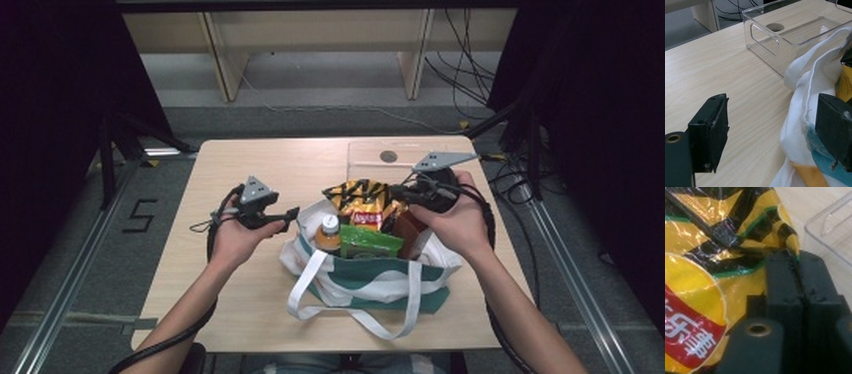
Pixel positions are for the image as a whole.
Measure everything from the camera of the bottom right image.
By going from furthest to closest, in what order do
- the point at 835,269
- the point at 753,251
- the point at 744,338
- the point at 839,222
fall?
the point at 839,222 > the point at 835,269 > the point at 753,251 > the point at 744,338

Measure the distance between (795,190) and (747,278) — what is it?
0.996 feet

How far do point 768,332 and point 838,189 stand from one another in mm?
399

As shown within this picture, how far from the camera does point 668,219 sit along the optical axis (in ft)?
0.547

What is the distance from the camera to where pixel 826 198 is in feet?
1.378

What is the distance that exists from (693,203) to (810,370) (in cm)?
11.9

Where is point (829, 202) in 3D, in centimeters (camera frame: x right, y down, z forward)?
(9.4, -10.4, 41.5)

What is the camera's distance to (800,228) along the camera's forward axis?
38.9 cm

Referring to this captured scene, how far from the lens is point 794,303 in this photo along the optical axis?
3.17 inches

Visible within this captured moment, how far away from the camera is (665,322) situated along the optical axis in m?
0.135

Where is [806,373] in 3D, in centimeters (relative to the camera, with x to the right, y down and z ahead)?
(1.2, 2.4, 8.4)

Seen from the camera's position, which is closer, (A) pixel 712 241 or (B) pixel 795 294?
(B) pixel 795 294

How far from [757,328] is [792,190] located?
0.380 m

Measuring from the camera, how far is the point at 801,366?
8.4 centimetres

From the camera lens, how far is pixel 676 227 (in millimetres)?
165

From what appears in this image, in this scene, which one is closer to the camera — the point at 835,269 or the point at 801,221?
the point at 835,269

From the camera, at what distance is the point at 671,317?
13.6 cm

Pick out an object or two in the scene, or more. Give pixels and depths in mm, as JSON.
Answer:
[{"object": "red logo", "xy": [668, 316], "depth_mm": 136}]
